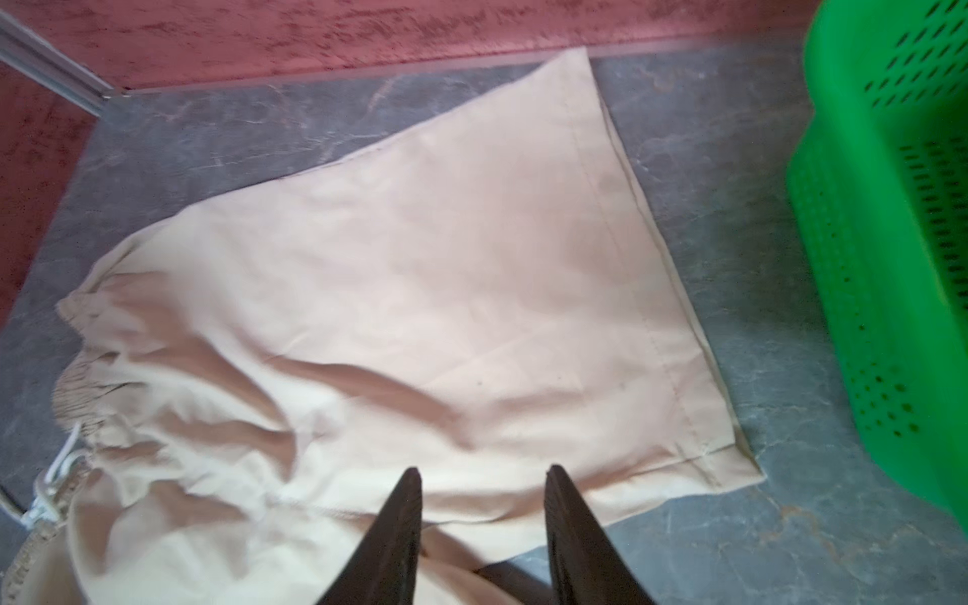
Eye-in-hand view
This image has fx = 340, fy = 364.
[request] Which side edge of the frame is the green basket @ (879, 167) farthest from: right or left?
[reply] left
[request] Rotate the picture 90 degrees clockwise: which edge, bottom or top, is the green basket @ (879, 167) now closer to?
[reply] bottom
